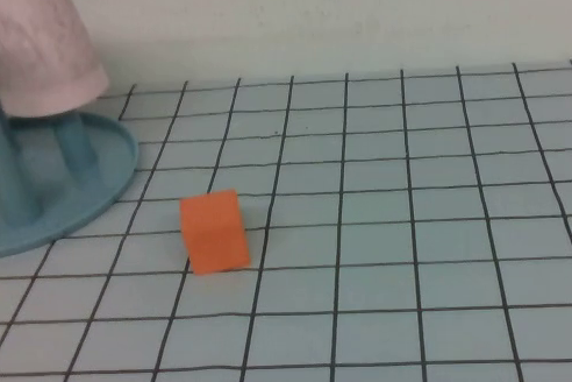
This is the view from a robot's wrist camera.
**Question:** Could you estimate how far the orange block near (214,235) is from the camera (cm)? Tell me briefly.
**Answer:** Measured from the camera, the orange block near (214,235) is 42.3 cm away.

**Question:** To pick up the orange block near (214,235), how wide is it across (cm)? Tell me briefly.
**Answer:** The estimated width of the orange block near (214,235) is 3.5 cm.

